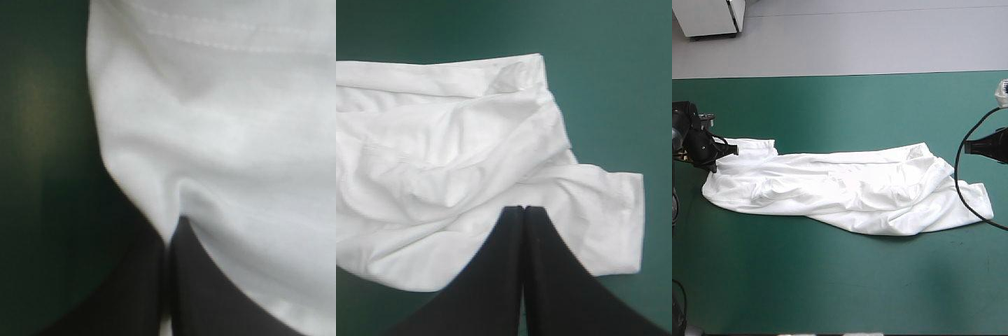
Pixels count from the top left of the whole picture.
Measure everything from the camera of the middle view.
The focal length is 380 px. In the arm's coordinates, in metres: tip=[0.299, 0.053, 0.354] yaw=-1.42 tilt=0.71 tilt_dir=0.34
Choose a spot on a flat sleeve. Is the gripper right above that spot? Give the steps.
Flat sleeve: pixel (612, 221)
Spot straight below the gripper: (560, 255)
Offset right in the image ~ 0.050 m
Offset up in the image ~ 0.032 m
Image right, in the arm's axes = (cos(yaw), sin(yaw)) = (cos(-1.42), sin(-1.42)) = (0.150, -0.989)
Image up, in the arm's axes = (-sin(yaw), cos(yaw)) = (0.989, 0.150)
Move = offset right * image right + offset up * image up = 0.050 * (0.150, -0.989) + 0.032 * (0.989, 0.150) = (0.039, -0.045) m
Target = tip + move = (0.299, 0.053) + (0.039, -0.045) = (0.338, 0.008) m
Distance to move = sqrt(0.039**2 + (-0.045)**2) = 0.060 m
Lined up (within 0.02 m)? 0.060 >= 0.02, so no
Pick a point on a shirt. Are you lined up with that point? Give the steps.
Shirt: pixel (427, 166)
Spot straight below the gripper: (560, 255)
Offset right in the image ~ -0.139 m
Offset up in the image ~ 0.086 m
Image right, in the arm's axes = (cos(yaw), sin(yaw)) = (cos(-1.42), sin(-1.42)) = (0.150, -0.989)
Image up, in the arm's axes = (-sin(yaw), cos(yaw)) = (0.989, 0.150)
Move = offset right * image right + offset up * image up = -0.139 * (0.150, -0.989) + 0.086 * (0.989, 0.150) = (0.064, 0.150) m
Target = tip + move = (0.299, 0.053) + (0.064, 0.150) = (0.363, 0.203) m
Distance to move = sqrt(0.064**2 + 0.150**2) = 0.163 m
Lined up (within 0.02 m)? 0.163 >= 0.02, so no
